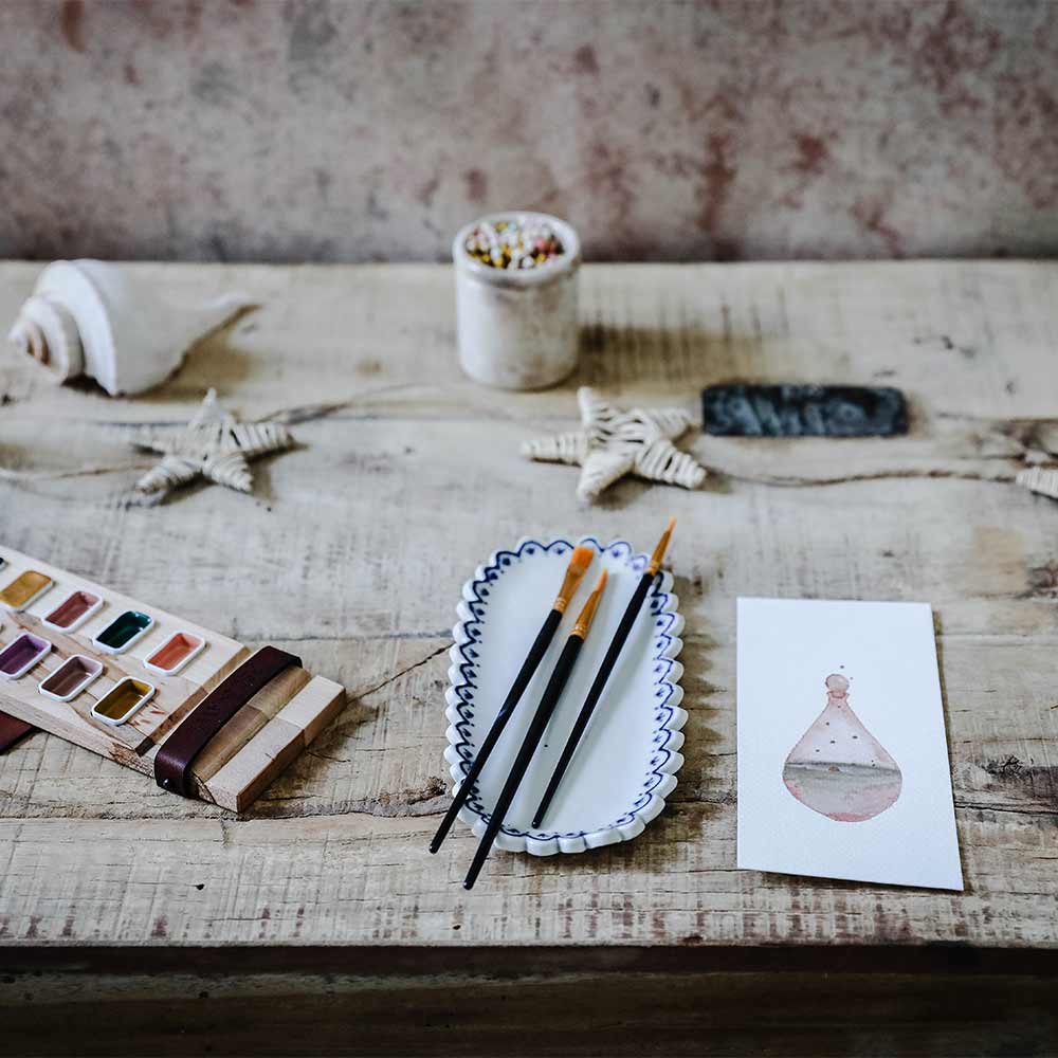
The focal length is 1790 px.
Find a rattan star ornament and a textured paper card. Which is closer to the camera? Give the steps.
Rattan star ornament: pixel (621, 445), depth ≈ 101.9 cm
Textured paper card: pixel (843, 743), depth ≈ 87.1 cm
Comparison: 87.1 < 101.9
Closer to the camera: textured paper card
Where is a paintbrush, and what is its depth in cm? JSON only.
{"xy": [536, 728], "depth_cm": 85.2}
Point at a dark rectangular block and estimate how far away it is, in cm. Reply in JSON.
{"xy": [803, 411], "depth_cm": 105.5}
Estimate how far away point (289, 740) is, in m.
0.858
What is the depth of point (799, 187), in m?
1.172
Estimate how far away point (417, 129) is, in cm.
115.7
